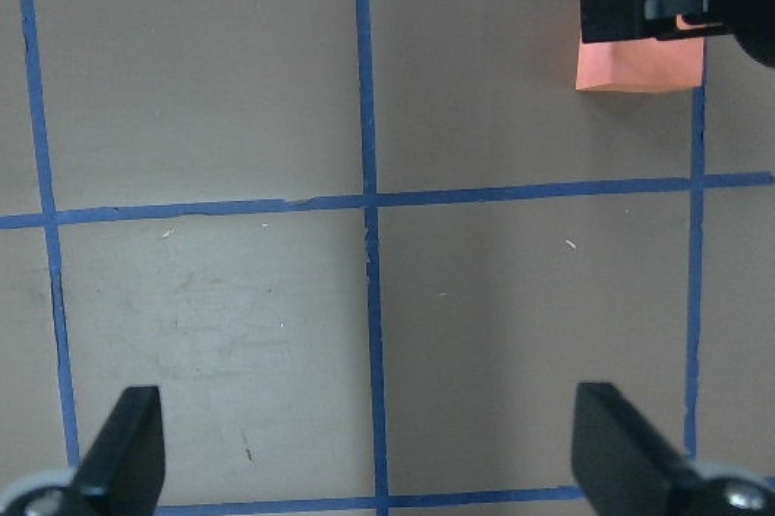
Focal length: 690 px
### Tell me whether the jaws would still fall short of the orange block once pushed 50 cm along their axis. Answer yes or no.
no

### Relative to my fingertips, how far to the side is the orange block? No need to be exact.
19 cm right

